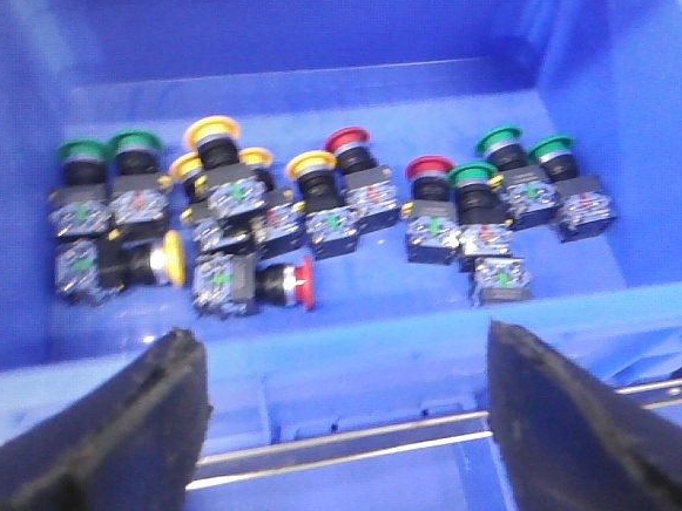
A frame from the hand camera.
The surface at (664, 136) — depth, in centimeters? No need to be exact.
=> 36 cm
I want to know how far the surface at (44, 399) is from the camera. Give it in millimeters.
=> 204 mm
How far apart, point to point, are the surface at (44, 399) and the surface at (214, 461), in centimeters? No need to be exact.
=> 15 cm
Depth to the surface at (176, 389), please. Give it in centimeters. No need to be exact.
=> 9 cm
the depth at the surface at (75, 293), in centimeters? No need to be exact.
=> 36 cm
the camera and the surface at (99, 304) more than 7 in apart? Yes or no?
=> Yes
